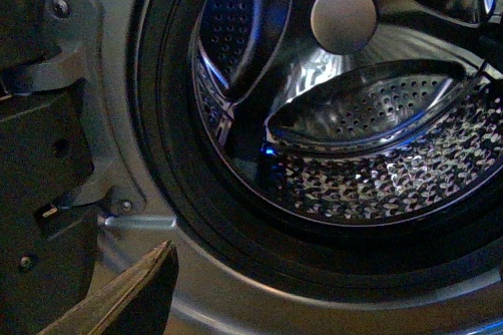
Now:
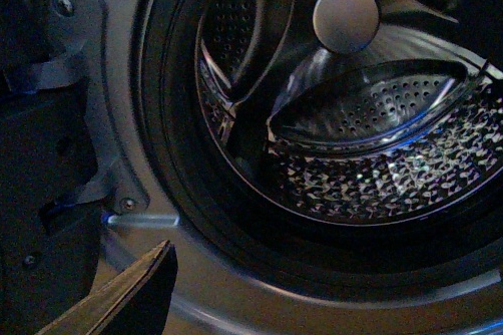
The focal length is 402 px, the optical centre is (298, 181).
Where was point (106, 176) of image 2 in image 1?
[103, 177]
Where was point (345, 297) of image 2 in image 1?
[344, 298]
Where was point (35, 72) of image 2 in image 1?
[31, 74]
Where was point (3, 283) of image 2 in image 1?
out of view
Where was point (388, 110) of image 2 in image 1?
[386, 111]
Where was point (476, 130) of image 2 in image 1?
[474, 130]
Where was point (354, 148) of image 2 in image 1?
[352, 149]
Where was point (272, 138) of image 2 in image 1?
[270, 139]
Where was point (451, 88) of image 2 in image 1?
[449, 88]
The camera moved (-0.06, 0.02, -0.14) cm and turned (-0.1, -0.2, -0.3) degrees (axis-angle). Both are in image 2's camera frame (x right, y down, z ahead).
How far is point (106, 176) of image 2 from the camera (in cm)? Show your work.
In image 1: (103, 177)
Lens distortion: small
Without the rotation = (103, 177) rotated by (0.1, 0.2, 0.3) degrees = (105, 175)
Parallax in x = 105 - 106 = -1 px, too small to triangulate
Depth by eye ≈ 27.4 cm
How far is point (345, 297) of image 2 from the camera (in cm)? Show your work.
In image 1: (344, 298)
Lens distortion: small
Without the rotation = (344, 298) rotated by (0.1, 0.2, 0.3) degrees = (345, 298)
Parallax in y = 298 - 297 = 1 px, too small to triangulate
Depth by eye ≈ 37.2 cm
